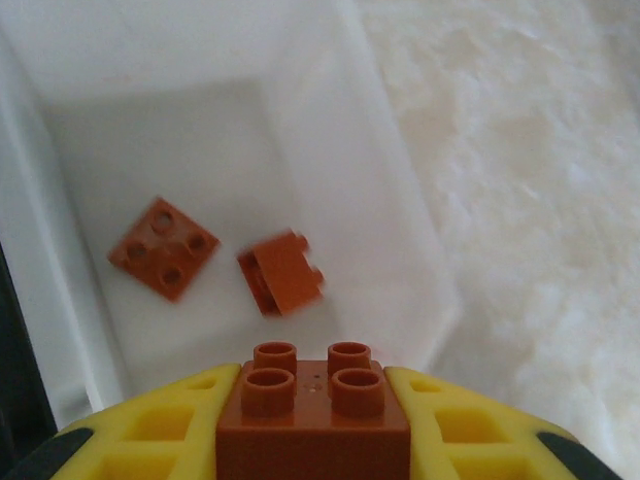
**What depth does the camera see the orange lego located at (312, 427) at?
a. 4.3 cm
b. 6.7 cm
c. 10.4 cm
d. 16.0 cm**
b

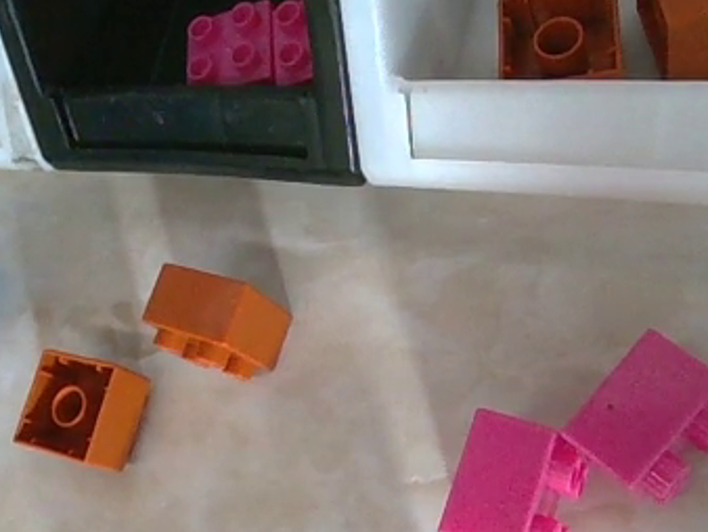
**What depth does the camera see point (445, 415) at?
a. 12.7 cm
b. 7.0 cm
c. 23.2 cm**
c

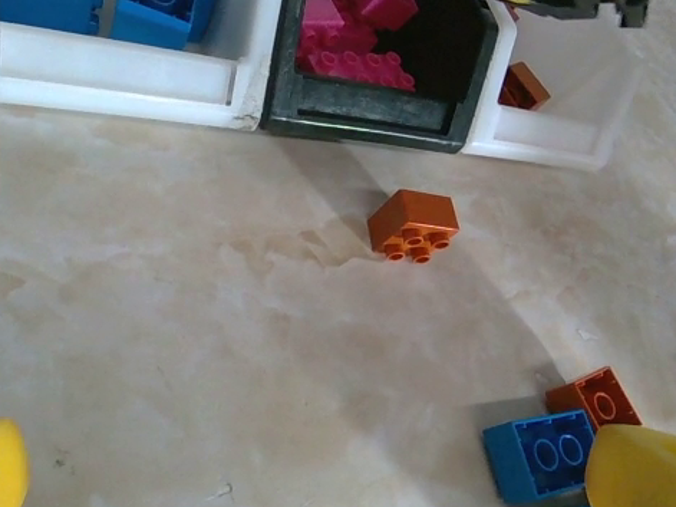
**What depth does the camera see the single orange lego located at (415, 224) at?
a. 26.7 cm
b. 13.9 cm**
a

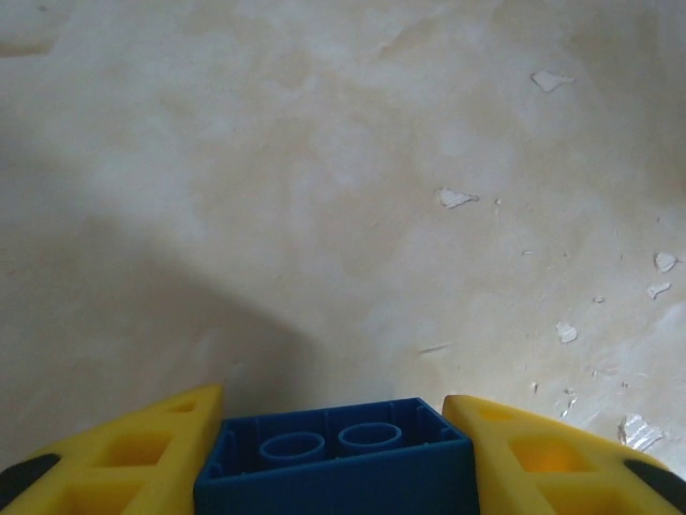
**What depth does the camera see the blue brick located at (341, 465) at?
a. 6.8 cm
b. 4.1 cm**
a

